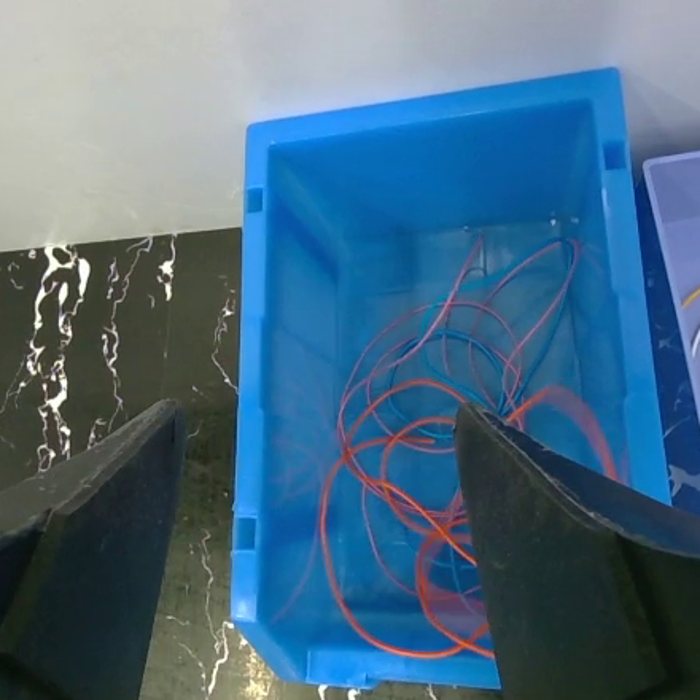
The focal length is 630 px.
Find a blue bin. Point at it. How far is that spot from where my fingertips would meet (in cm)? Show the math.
Where the fingertips would meet: at (318, 416), depth ≈ 14.9 cm
Blue bin: at (288, 423), depth ≈ 26.7 cm
Forward = object depth − fingertip depth = 26.7 − 14.9 = 11.8 cm
Right of the fingertips ≈ -1.4 cm
Down from the fingertips ≈ 1.9 cm
Total distance = √(forward² + right² + down²) = √(11.8² + (-1.4)² + 1.9²) = 12.0 cm
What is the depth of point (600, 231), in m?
0.233
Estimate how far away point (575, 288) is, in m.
0.307
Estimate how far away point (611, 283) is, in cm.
21.8
